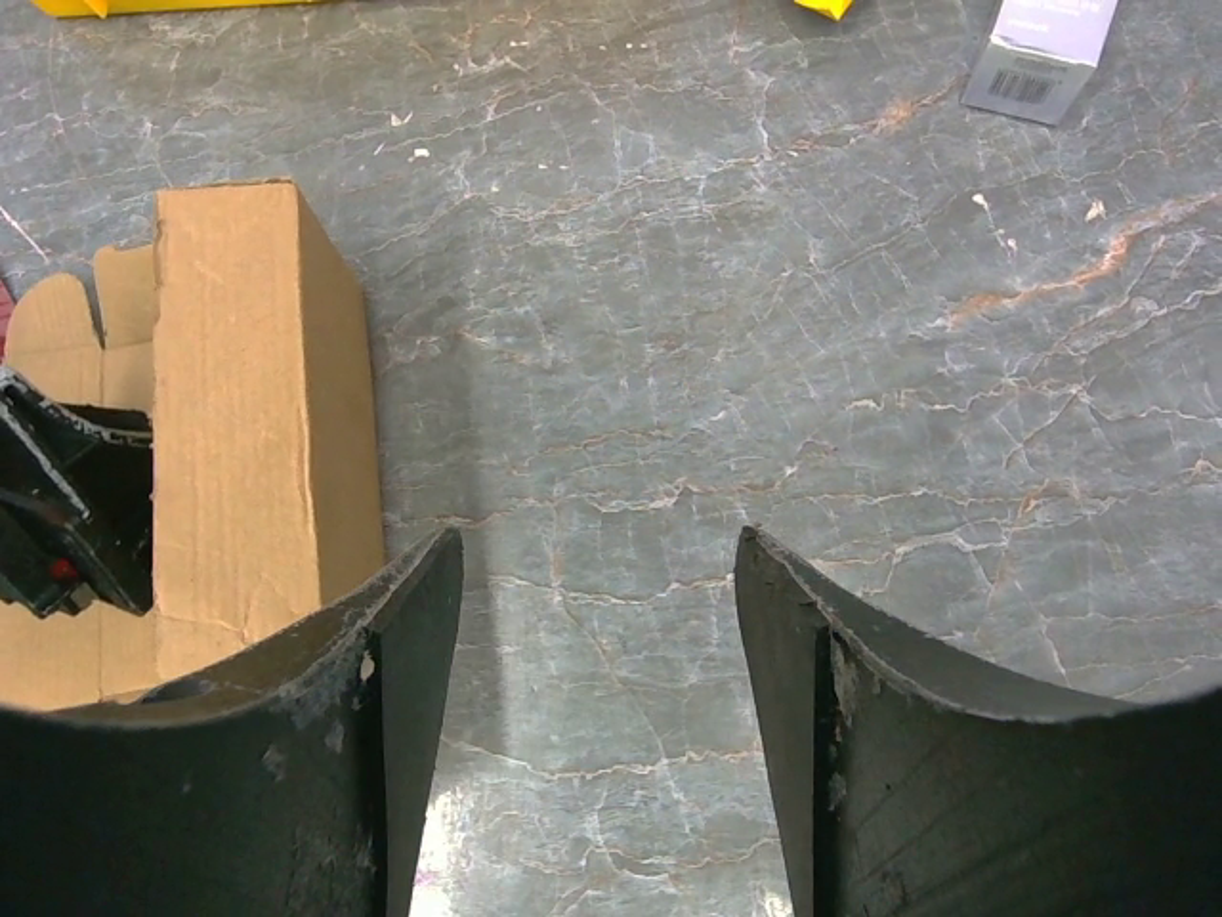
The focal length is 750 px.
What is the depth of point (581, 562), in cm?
32.0
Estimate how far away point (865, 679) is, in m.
0.079
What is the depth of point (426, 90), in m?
0.382
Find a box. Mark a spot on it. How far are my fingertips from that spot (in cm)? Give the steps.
Where the fingertips would meet: at (596, 551), depth: about 14.9 cm
Box: at (1037, 62), depth: about 30.5 cm
Forward = object depth - fingertip depth = 30.5 - 14.9 = 15.6 cm
Right of the fingertips: about 18.0 cm
Down from the fingertips: about -18.2 cm
Straight-line distance = sqrt(forward^2 + right^2 + down^2) = sqrt(15.6^2 + 18.0^2 + (-18.2)^2) = 30.0 cm
